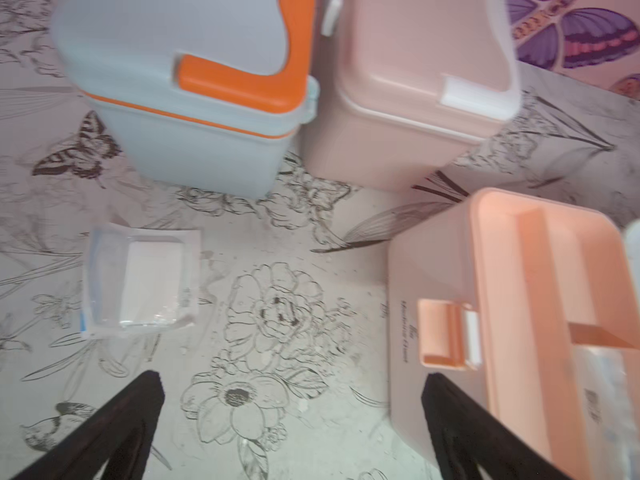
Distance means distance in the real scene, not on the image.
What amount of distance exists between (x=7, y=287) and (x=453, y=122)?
1.309 ft

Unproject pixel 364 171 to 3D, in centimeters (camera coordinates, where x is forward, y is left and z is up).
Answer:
(29.6, -4.6, 7.0)

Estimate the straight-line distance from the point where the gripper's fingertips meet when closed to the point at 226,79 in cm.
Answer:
15.6

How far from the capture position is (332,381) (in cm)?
28.4

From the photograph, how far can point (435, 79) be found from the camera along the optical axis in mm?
204

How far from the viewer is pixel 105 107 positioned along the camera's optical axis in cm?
15.5

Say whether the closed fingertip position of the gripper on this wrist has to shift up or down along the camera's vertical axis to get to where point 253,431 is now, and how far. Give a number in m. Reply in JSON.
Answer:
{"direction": "down", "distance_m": 0.120}

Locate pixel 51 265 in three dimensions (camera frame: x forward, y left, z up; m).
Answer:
(0.227, 0.251, -0.022)

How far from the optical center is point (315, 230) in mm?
317

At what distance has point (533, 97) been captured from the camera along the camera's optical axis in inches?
19.66

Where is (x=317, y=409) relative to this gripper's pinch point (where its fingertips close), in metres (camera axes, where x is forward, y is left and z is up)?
(0.177, -0.005, -0.110)

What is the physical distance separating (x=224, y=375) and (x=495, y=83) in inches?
12.99

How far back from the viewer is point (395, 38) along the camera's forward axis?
0.665ft

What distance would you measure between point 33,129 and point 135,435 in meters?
0.335

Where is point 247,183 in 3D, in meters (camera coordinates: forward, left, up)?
(0.254, 0.071, 0.051)

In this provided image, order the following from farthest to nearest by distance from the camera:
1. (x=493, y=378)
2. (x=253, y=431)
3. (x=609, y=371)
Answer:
(x=253, y=431), (x=609, y=371), (x=493, y=378)

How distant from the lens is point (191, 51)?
0.148m

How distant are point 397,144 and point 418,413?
0.226 meters

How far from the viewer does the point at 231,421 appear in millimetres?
246

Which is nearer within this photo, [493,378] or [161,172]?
[493,378]

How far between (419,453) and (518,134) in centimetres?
46.1

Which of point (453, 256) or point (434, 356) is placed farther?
point (453, 256)

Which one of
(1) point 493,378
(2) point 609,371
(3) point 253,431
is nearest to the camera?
(1) point 493,378

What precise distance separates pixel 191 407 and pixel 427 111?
1.002ft

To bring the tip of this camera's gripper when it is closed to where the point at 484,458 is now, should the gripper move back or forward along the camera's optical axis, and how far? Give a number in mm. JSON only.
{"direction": "back", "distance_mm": 24}

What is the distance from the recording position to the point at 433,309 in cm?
21.3

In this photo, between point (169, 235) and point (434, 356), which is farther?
point (169, 235)
